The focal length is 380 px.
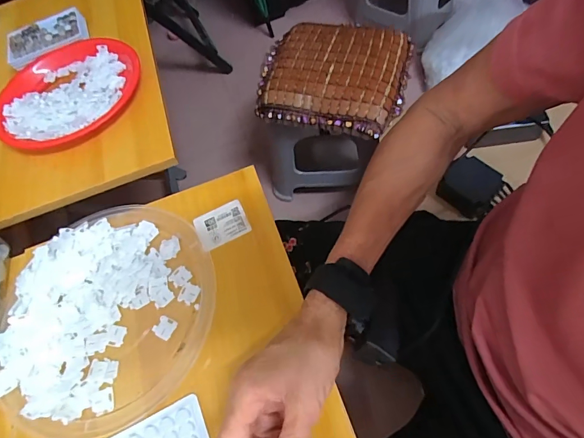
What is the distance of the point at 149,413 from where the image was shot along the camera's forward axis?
343 mm

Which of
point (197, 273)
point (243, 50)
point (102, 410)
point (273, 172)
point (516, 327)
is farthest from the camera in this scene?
point (243, 50)

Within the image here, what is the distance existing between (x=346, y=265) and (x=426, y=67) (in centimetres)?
90.8

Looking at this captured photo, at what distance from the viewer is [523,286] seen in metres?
0.30

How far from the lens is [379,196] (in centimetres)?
32.3

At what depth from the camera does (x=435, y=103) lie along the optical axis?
332mm

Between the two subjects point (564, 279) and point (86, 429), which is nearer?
point (564, 279)

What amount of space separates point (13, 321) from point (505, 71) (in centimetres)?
49.8

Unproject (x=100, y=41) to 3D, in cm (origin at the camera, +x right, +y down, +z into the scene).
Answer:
(-30.3, -28.0, 59.9)

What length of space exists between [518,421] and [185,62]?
1.35 m

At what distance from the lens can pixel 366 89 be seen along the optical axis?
2.351ft

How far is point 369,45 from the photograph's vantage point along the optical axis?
0.75 metres

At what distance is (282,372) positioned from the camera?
0.27 m

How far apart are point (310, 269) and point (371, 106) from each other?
1.060ft

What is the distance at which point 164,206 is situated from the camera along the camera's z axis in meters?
0.46

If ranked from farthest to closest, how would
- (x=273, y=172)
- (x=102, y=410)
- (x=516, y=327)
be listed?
1. (x=273, y=172)
2. (x=102, y=410)
3. (x=516, y=327)

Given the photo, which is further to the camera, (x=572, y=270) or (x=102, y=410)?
(x=102, y=410)

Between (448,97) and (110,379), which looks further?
(110,379)

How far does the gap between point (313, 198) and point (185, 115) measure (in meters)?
0.49

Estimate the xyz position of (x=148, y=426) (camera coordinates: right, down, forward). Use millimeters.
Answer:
(-127, 184, 341)

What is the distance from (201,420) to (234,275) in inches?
5.37

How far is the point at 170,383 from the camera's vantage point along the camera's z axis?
0.36 meters

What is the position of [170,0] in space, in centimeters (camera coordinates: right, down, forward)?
(-43.1, -77.4, 134.1)
